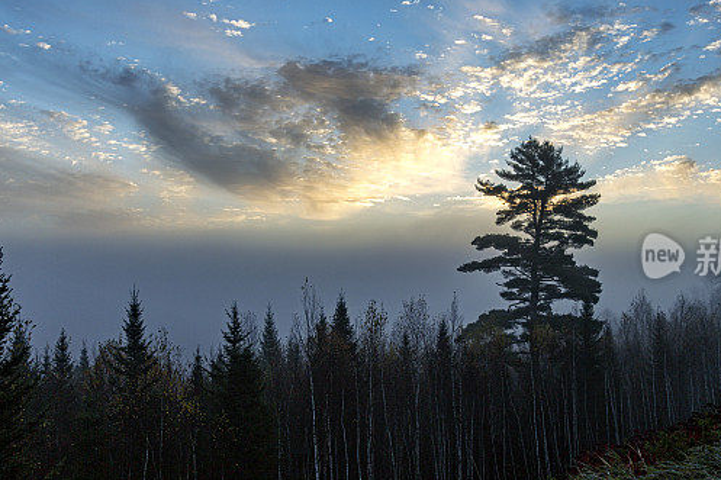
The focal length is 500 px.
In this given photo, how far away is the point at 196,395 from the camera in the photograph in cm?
3060

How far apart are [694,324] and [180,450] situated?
5195cm

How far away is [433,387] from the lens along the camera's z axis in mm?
30580

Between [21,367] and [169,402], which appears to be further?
[169,402]

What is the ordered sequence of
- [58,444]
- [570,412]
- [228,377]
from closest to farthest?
[228,377], [58,444], [570,412]

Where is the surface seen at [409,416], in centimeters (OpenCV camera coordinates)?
(321, 1132, 3109)

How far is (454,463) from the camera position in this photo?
29.5m

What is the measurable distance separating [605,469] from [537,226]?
23.2 metres

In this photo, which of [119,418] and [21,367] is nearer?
[21,367]

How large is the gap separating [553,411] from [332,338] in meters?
16.5

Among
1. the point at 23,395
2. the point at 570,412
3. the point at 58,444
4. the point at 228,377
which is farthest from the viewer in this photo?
the point at 570,412

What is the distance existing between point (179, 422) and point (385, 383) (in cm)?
1228

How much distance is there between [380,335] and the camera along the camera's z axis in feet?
113

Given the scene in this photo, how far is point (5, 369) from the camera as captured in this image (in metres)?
15.6

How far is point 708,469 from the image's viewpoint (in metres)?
5.45

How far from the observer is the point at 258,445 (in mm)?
23764

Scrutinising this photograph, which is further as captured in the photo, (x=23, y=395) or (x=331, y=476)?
(x=331, y=476)

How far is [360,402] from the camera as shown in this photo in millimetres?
29126

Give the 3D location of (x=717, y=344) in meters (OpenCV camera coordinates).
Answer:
(34.92, 10.33, 46.69)

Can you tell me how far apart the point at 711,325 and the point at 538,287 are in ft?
122

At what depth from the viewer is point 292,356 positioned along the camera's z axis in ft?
140

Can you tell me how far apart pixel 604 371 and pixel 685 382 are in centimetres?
1705

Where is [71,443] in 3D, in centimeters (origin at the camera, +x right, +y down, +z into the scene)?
(-1468, 1049, 2590)
